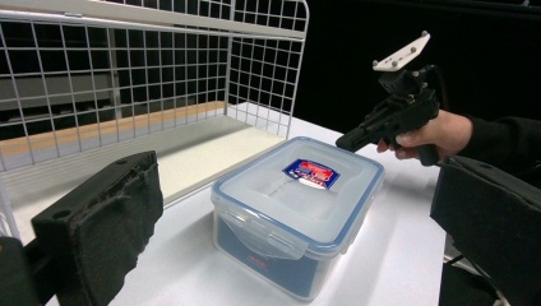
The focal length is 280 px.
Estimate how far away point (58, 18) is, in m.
0.170
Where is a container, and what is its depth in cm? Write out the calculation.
Pixel: (291, 200)
Edges: (235, 169), (352, 239)
Size in the image = √((352 - 235)² + (239 - 169)²) = 136 px
Real size ≈ 12.6 cm
Distance from the camera = focal length · real size / size in the image = 280 · 12.6 / 136 = 25.9 cm
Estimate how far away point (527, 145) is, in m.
0.361
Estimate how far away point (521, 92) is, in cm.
90.7
